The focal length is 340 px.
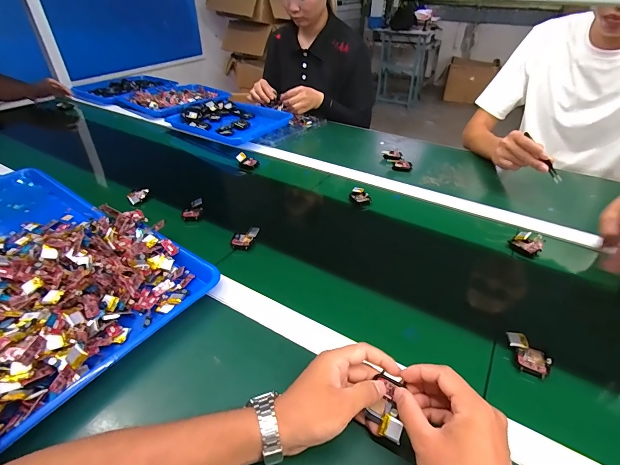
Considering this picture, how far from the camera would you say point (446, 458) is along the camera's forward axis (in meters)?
0.256

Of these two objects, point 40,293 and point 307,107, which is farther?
point 307,107

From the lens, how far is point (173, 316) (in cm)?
43.9

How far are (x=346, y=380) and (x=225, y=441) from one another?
4.99 inches

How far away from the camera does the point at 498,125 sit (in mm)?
968

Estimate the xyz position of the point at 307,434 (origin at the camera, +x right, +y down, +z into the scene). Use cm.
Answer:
(-0.2, 17.3, 28.8)

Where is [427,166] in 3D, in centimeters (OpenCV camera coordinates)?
(29.0, -16.3, 82.9)

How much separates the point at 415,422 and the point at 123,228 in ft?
1.514

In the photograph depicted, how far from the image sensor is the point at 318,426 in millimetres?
288

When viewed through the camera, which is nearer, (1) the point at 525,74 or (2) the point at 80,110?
(1) the point at 525,74

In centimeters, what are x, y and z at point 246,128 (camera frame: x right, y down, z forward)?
(-17.7, -28.9, 93.3)

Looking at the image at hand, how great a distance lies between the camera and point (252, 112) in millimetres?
1024

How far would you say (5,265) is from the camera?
0.452m

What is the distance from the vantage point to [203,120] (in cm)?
98.2

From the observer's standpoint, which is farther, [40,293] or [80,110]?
[80,110]

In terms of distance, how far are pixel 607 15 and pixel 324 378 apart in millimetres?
847

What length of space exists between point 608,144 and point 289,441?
954 mm

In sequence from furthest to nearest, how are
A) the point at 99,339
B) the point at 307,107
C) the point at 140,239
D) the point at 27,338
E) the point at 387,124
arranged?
the point at 387,124, the point at 307,107, the point at 140,239, the point at 99,339, the point at 27,338

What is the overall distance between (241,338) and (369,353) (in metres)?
0.169

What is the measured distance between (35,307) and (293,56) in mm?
1013

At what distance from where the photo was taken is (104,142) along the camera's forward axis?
1.303 m

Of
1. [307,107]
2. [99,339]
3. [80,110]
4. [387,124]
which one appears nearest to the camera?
[99,339]

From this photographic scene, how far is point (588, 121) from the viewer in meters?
0.785
